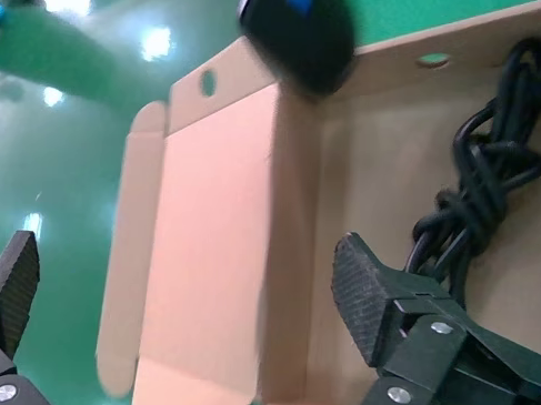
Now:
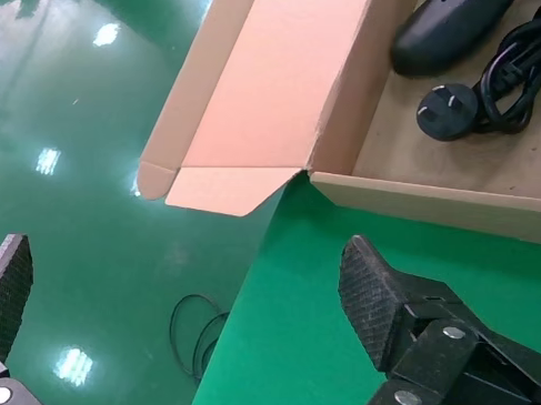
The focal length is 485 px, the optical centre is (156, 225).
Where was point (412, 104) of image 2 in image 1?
hidden
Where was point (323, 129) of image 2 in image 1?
[260, 350]
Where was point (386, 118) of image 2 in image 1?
[322, 307]
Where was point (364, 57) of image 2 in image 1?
[281, 256]
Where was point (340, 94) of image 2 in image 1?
[267, 307]
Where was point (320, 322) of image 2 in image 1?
out of view
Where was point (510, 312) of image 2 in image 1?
out of view
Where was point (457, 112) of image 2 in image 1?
hidden
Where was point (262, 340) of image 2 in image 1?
out of view
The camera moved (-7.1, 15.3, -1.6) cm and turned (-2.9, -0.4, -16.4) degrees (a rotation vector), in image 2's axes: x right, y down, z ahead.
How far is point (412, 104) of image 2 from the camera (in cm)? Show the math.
In image 1: hidden, so can't triangulate
Depth ≈ 35.2 cm
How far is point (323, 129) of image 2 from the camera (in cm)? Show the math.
In image 1: (260, 350)
Lens distortion: small
Without the rotation = (260, 350) rotated by (2.9, 0.4, 16.4) degrees = (227, 349)
Parallax in y = 349 − 129 = 220 px
Pixels from centre = 349 − 225 = 124 px
Depth = (focal length × move down − pixels from centre × move ahead) ÷ parallax = (485 × 15.3 − 124 × (-1.6)) ÷ 220 = (7420.5 − (-198.4)) ÷ 220 = 7618.9 ÷ 220 = 34.6 cm
